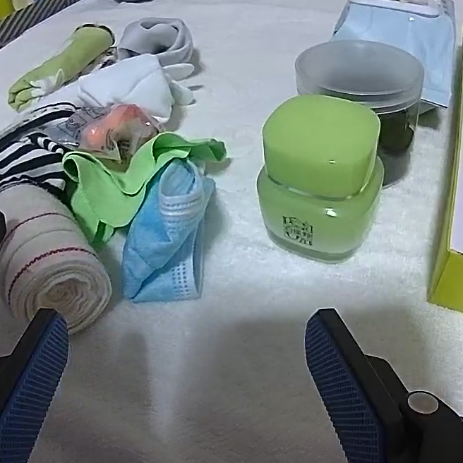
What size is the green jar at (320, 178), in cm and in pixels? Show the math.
Real size ≈ 7.1 cm
Endpoints: (311, 256), (330, 96)
Apparent size = √((330 - 311)² + (256 - 96)²) = 161 px
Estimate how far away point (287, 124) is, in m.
0.175
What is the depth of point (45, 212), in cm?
18.4
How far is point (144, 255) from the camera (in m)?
0.173
